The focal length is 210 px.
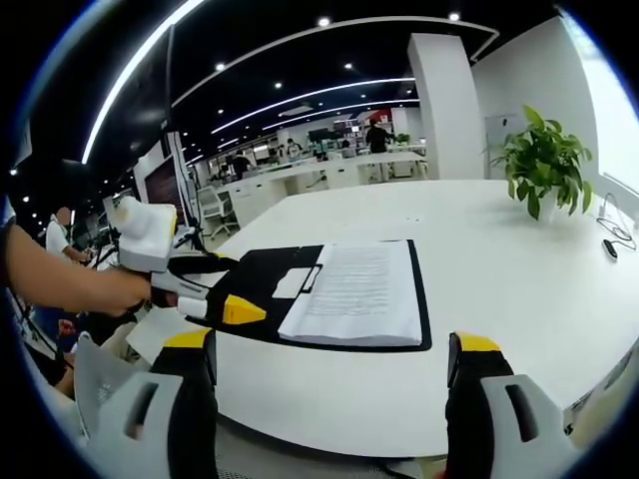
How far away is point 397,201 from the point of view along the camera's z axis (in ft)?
2.631

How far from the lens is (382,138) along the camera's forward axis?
4.066 meters

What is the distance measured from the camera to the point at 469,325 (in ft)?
0.793

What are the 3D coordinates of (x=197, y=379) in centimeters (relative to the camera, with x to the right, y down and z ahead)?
(-7.1, 7.3, 8.1)

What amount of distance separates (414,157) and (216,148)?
5.662 m

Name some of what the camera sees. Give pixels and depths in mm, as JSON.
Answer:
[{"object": "folder", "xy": [359, 284], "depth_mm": 371}]

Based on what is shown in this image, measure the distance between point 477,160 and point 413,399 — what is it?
307.7cm

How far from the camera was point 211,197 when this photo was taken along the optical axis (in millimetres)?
2963

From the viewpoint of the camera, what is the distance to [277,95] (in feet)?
13.546

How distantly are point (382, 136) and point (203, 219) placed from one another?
12.945 ft

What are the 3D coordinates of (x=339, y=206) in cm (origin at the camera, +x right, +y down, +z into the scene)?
(5.0, -16.6, 88.6)

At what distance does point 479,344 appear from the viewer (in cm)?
10.2

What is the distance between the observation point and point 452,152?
2.215 metres

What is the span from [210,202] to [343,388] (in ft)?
11.529

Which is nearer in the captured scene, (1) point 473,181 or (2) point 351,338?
(2) point 351,338

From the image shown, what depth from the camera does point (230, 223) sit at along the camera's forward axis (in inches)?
126.31

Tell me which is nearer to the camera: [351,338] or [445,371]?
[445,371]

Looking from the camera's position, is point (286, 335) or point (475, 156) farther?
point (475, 156)
